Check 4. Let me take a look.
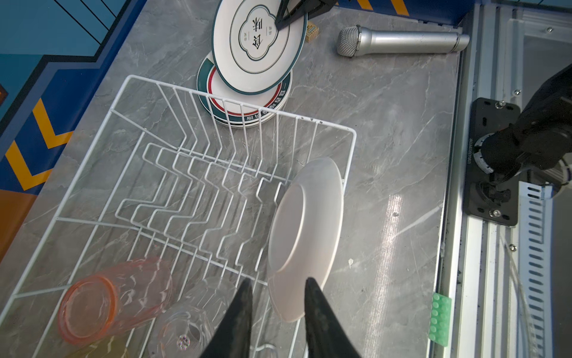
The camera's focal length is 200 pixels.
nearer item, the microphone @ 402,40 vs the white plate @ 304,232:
white plate
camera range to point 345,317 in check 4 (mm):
294
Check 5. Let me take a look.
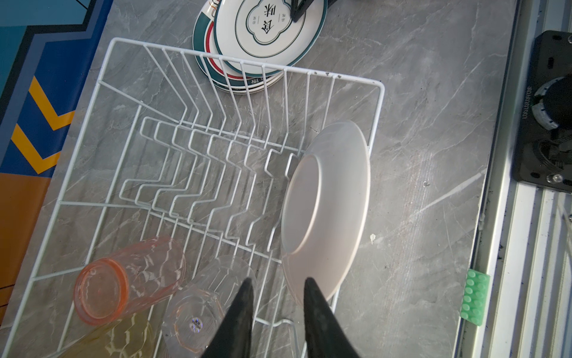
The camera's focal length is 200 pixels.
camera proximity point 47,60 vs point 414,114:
point 414,114
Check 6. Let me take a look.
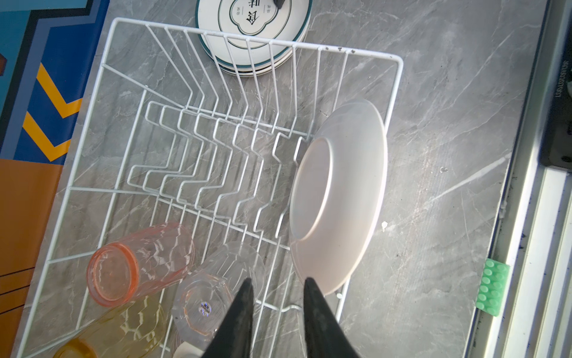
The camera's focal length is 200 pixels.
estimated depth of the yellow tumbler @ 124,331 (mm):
247
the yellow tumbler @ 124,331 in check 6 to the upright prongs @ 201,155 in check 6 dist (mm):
236
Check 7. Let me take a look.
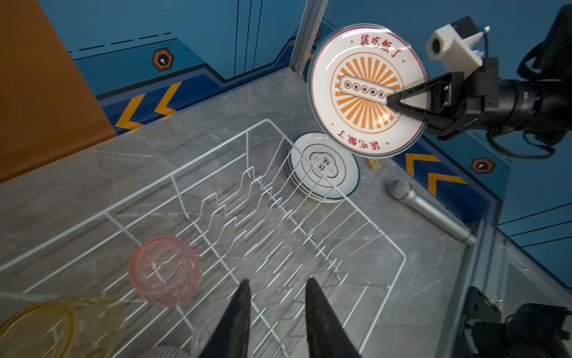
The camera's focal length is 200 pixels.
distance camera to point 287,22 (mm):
590
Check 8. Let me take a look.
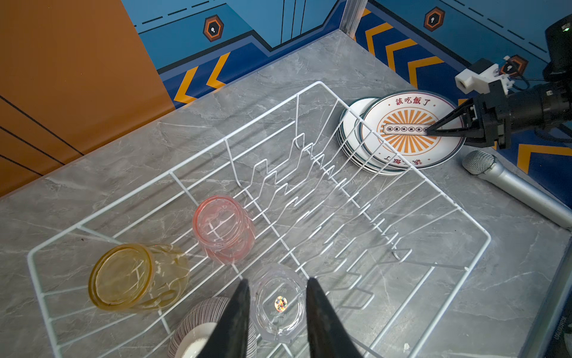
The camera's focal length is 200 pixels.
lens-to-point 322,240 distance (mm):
358
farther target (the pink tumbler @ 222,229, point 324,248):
point 324,248
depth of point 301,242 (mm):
335
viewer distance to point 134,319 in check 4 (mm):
241
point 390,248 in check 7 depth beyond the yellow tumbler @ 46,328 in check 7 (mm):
264
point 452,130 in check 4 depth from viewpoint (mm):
351
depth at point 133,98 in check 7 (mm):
416
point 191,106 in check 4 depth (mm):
405
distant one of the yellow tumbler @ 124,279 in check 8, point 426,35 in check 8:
point 426,35 in check 8
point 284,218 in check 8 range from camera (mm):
369
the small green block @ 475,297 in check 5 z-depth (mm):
253
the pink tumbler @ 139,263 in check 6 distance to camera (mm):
219
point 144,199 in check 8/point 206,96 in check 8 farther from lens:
point 206,96 in check 8
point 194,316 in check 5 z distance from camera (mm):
197
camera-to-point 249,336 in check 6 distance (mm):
79
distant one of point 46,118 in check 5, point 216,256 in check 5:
point 46,118 in check 5
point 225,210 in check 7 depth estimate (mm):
396
